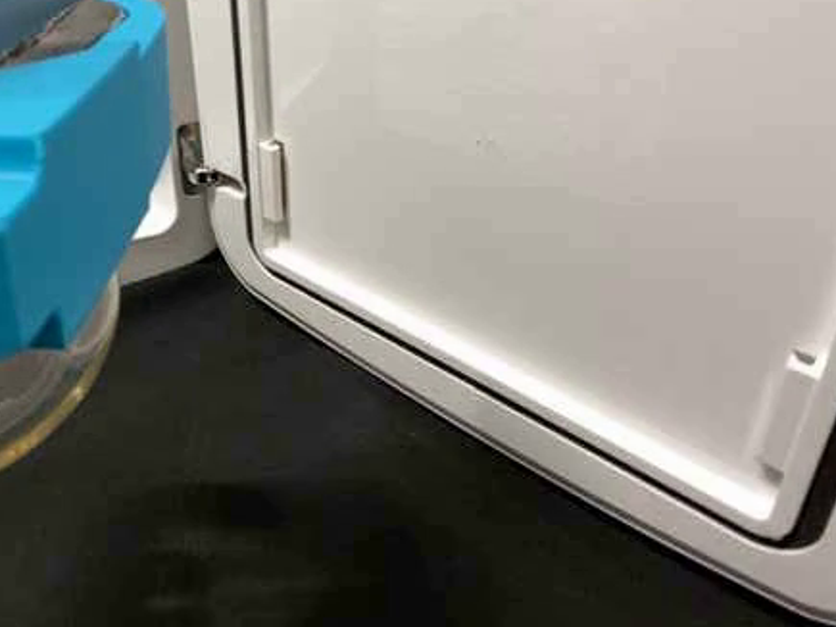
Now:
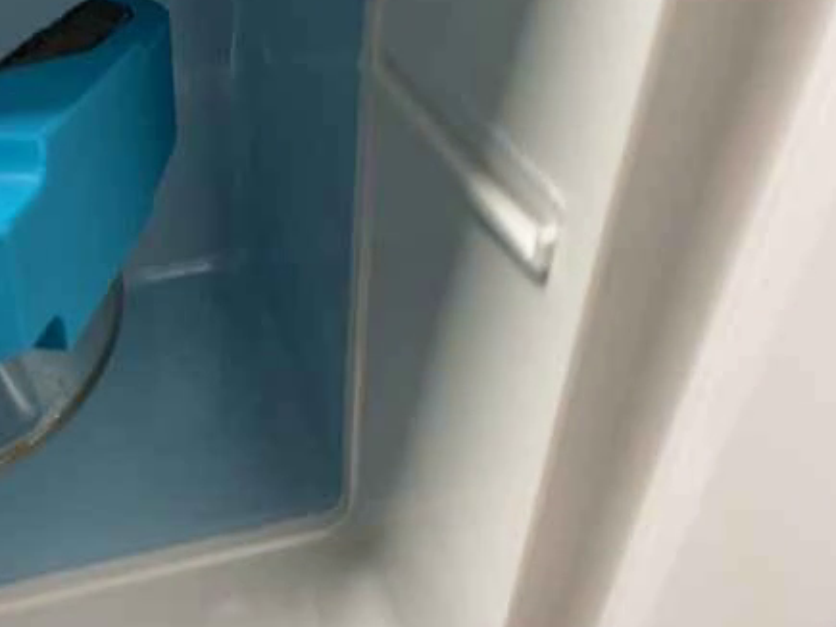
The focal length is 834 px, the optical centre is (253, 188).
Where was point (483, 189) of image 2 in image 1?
out of view
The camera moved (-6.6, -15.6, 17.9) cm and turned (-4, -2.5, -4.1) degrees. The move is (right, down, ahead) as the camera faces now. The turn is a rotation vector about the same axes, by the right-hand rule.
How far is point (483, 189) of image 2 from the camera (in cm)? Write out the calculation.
Match in image 1: out of view, so can't triangulate
Depth ≈ 13.3 cm
